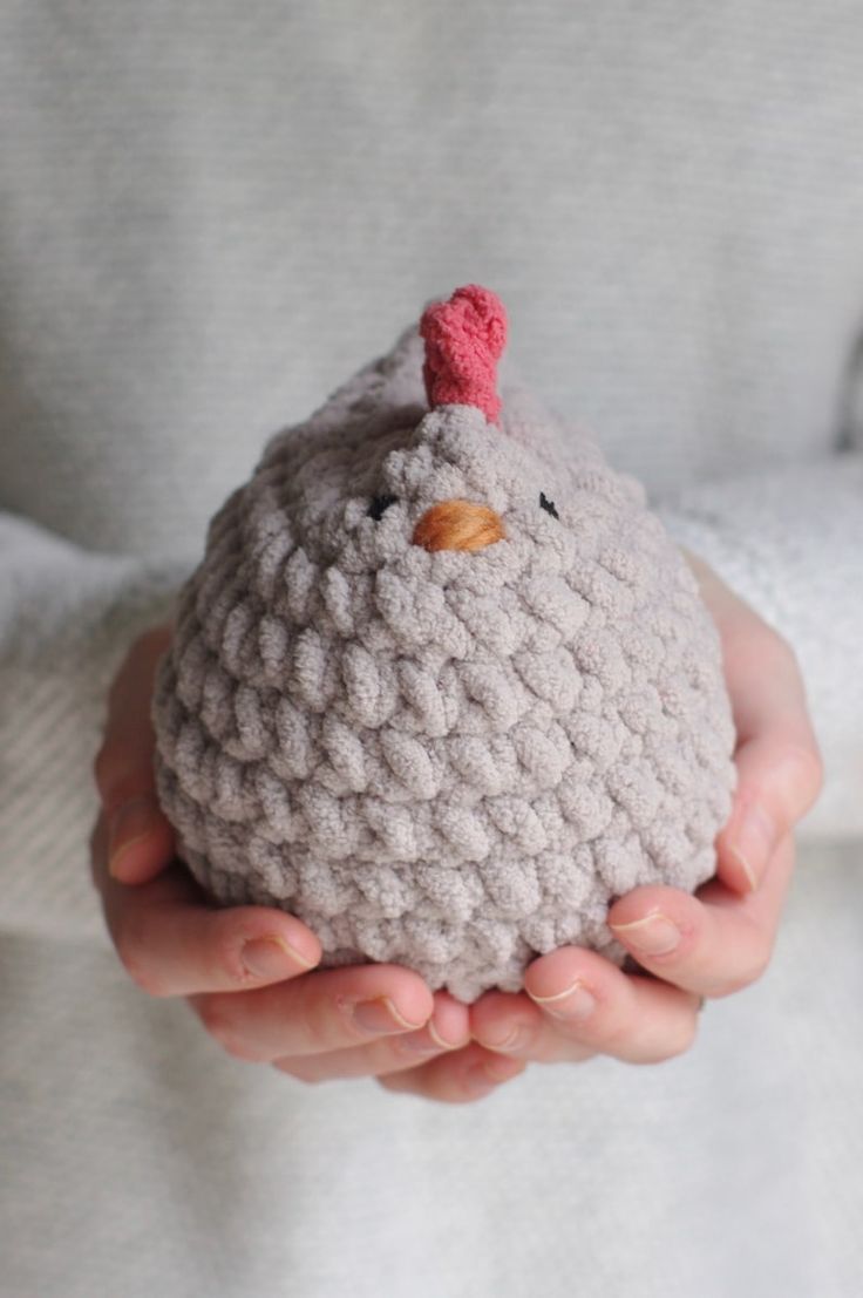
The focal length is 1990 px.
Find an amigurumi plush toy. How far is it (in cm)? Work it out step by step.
Position in the image: (444, 679)
Edge pixels: (428, 305), (475, 996)
Apparent size = sqrt((475 - 428)^2 + (996 - 305)^2) = 693 px
True size: about 15.2 cm
Distance = focal length * true size / apparent size = 1990 * 15.2 / 693 = 43.6 cm
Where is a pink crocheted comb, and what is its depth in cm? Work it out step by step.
Position in the image: (463, 350)
Edge pixels: (462, 403), (467, 284)
Apparent size = sqrt((467 - 462)^2 + (403 - 284)^2) = 119 px
True size: about 2.7 cm
Distance = focal length * true size / apparent size = 1990 * 2.7 / 119 = 45.2 cm
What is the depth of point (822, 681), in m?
0.60
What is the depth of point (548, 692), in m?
0.42
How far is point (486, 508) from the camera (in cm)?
42.3
